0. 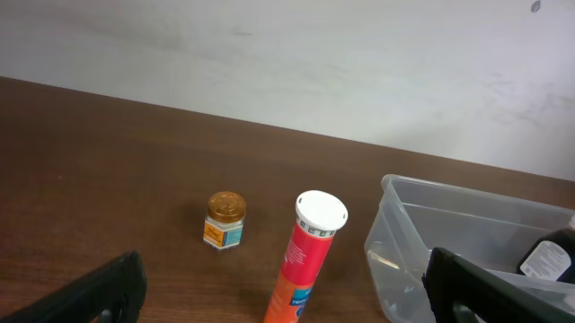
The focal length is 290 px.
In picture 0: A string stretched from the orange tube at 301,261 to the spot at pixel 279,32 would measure 47 cm.
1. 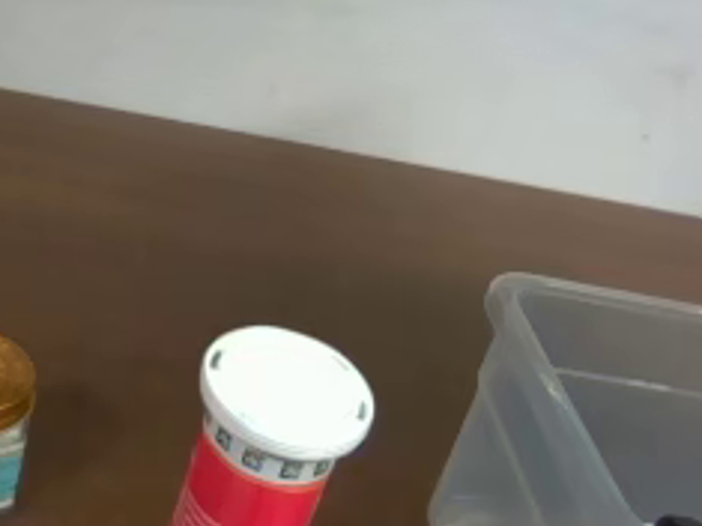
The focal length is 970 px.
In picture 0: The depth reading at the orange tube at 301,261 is 19 cm.
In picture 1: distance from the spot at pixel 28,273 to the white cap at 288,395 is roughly 29 cm
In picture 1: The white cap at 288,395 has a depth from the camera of 18 cm.
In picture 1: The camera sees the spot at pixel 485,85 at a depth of 67 cm.
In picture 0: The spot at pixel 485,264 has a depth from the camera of 38 cm.
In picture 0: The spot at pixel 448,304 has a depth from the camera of 8 cm.
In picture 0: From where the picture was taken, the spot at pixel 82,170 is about 38 cm away.
